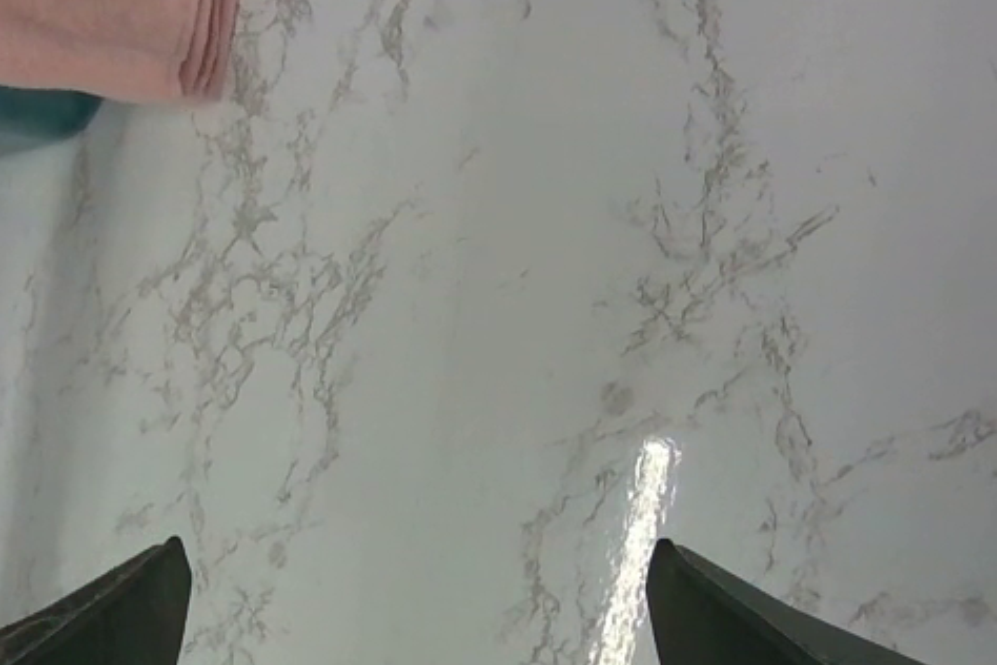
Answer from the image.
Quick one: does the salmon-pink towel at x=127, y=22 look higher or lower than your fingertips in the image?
higher
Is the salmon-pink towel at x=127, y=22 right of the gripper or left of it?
left
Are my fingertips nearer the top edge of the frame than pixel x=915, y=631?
yes
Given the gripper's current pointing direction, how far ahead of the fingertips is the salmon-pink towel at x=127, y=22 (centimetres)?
~38.8 centimetres
